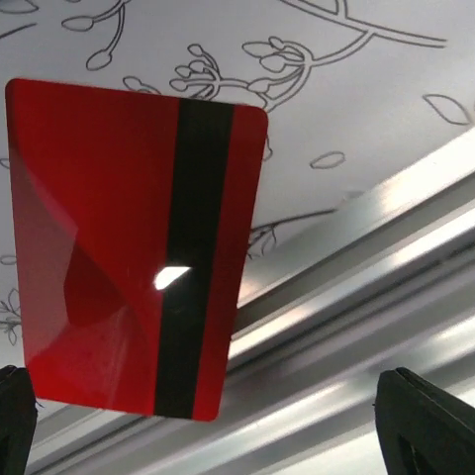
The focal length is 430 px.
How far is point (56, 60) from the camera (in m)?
0.084
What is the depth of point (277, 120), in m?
0.086
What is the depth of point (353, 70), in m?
0.081
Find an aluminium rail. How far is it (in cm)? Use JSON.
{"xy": [468, 241], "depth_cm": 9.4}
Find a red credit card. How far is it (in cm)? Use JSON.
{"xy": [134, 247], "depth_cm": 9.9}
